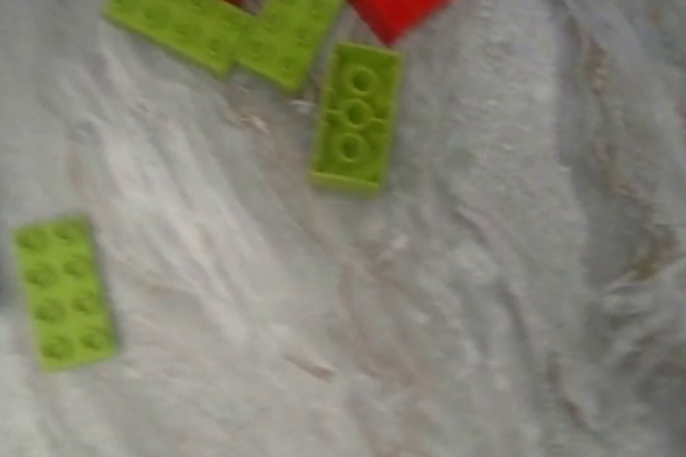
Tell me the actual length of the lime brick at 358,98. Tell me briefly.
About 6.7 centimetres, I think.
Judging by the image, how wide do you think the lime brick at 358,98 is? Tell me briefly.
roughly 3.3 centimetres
